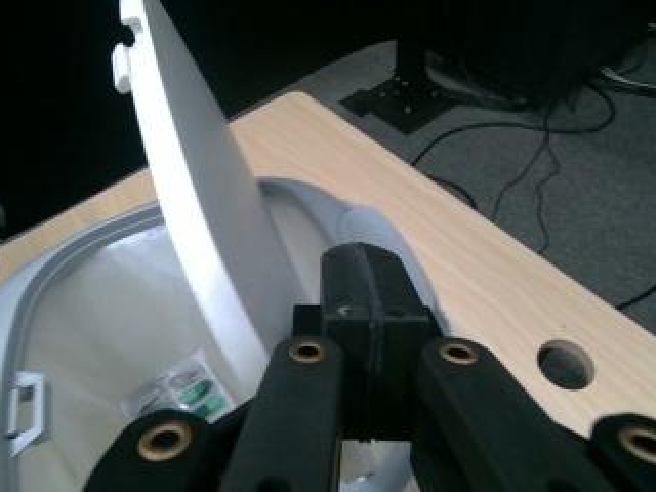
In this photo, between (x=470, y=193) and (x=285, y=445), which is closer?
(x=285, y=445)

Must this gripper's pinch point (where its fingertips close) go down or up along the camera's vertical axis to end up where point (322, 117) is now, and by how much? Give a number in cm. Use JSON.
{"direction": "up", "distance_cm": 20.3}

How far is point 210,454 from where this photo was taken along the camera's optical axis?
0.055m

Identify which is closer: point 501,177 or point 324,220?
point 324,220

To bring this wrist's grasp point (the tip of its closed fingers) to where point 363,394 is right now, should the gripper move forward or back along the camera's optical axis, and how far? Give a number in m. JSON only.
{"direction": "back", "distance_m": 0.034}

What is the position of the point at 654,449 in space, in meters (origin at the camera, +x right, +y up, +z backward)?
(0.039, -0.025, -0.055)

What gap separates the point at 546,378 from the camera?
420 millimetres

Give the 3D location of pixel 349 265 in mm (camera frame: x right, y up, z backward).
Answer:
(5, -5, -104)

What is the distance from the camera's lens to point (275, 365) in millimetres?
67

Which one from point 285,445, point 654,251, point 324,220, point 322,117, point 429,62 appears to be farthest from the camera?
point 429,62

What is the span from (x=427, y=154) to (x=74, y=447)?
158.5 cm

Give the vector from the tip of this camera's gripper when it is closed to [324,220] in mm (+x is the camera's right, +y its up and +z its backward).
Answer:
(-6, 19, -108)

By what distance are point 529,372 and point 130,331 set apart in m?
0.352

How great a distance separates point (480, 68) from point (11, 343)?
5.964 ft

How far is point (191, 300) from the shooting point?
10.81 inches

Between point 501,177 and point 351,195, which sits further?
point 501,177

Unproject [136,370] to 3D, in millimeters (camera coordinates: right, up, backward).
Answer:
(-119, -77, -272)

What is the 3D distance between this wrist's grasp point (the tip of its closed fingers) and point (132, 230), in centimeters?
17.5

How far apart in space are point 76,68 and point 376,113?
115.8 cm

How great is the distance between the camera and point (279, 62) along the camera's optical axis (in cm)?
153.7

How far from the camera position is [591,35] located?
1587mm

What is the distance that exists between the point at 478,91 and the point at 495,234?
4.739ft

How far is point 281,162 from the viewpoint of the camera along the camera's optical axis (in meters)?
0.621

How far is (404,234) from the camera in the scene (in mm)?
530

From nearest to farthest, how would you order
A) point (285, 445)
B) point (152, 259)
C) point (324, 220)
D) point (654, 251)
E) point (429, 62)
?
point (285, 445)
point (324, 220)
point (152, 259)
point (654, 251)
point (429, 62)

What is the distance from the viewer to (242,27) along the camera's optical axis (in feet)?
4.477

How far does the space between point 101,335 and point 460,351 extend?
240mm
